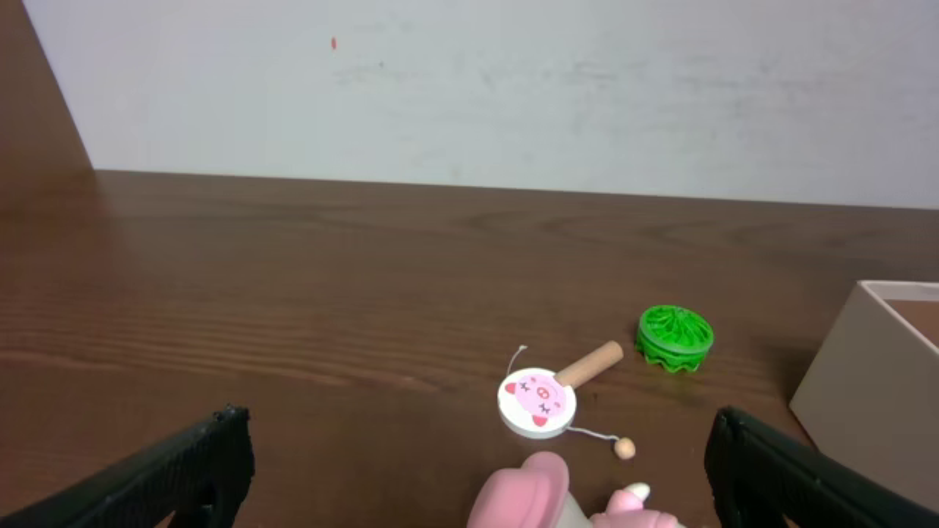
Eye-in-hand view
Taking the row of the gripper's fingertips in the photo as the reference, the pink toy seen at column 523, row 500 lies below it.
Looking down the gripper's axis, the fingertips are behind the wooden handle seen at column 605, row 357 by 20 cm.
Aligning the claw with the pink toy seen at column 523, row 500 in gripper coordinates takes 2 cm right and 11 cm down.
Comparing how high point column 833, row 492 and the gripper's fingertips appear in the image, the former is lower.
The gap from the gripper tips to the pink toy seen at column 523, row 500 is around 13 cm.
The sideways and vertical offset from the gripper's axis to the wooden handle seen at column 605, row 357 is 9 cm right and 13 cm down.
